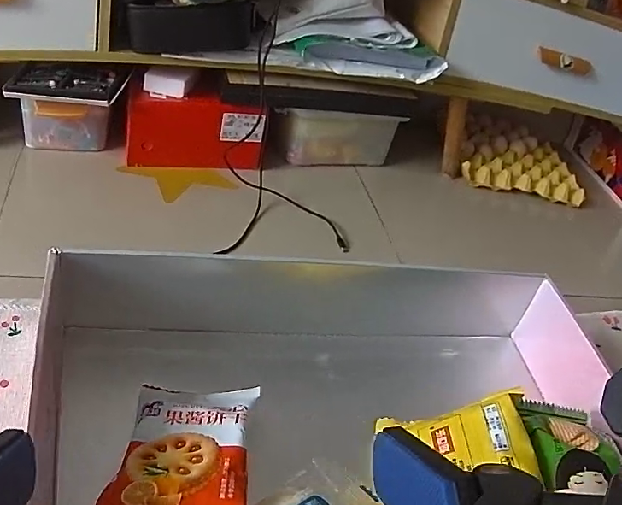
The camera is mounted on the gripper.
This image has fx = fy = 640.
Q: Do you think the point at x=17, y=460 or the red box at pixel x=196, y=128 is closer to the camera?
A: The point at x=17, y=460.
Q: The red box at pixel x=196, y=128 is how far from the green chip packet at pixel x=577, y=453, in inches? Roughly is fine.
A: Approximately 34 inches.
Q: What's the z-distance of the green chip packet at pixel x=577, y=453 from the camera, in inches? Roughly is fine.
A: Approximately 9 inches.
